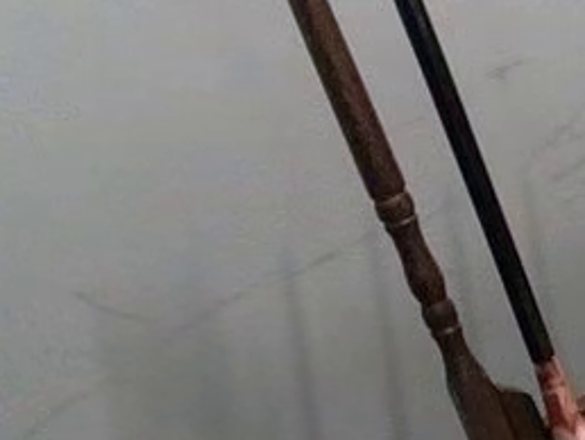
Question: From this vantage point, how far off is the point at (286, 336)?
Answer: 0.404 m

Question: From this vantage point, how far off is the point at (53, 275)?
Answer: 0.381 m

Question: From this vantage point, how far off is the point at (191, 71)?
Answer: 0.384 m

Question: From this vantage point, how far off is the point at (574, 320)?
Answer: 0.432 m

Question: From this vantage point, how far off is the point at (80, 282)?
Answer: 0.383 m

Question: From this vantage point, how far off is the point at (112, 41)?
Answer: 0.376 m

